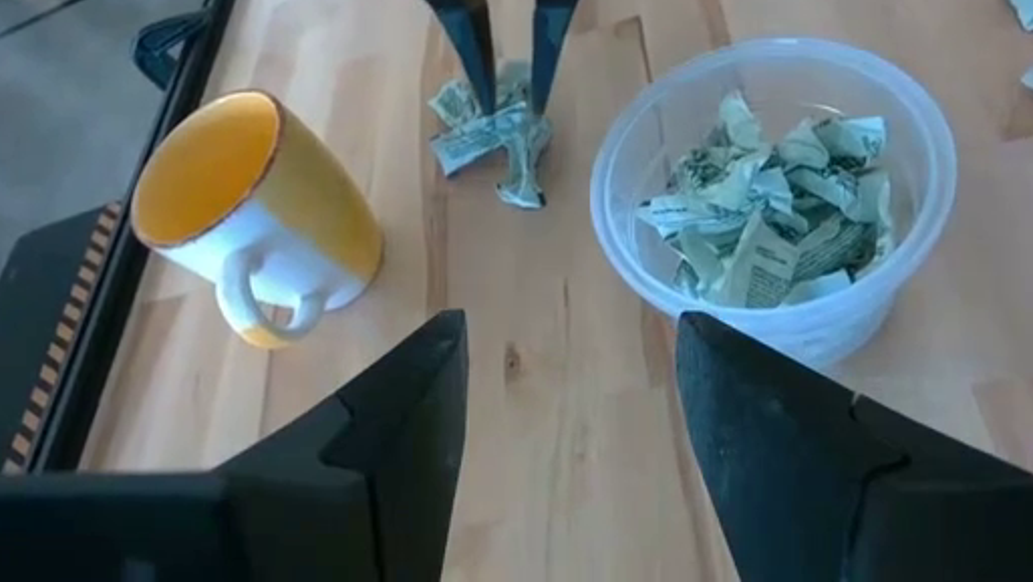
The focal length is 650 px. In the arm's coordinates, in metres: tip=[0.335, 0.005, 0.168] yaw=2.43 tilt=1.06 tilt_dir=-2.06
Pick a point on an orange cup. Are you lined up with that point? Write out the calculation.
Orange cup: at (248, 210)
Where the gripper would land, going straight down: (719, 546)
Offset right in the image ≈ -0.154 m
Offset up in the image ≈ 0.120 m
Image right, in the arm's axes = (cos(yaw), sin(yaw)) = (cos(2.43), sin(2.43)) = (-0.757, 0.653)
Image up, in the arm's axes = (-sin(yaw), cos(yaw)) = (-0.653, -0.757)
Move = offset right × image right + offset up × image up = -0.154 × (-0.757, 0.653) + 0.120 × (-0.653, -0.757) = (0.038, -0.191) m
New position = tip + move = (0.335, 0.005) + (0.038, -0.191) = (0.373, -0.186) m
Distance to move = √(0.038² + (-0.191)²) = 0.195 m
Lined up (within 0.02 m)? 0.195 ≥ 0.02, so no
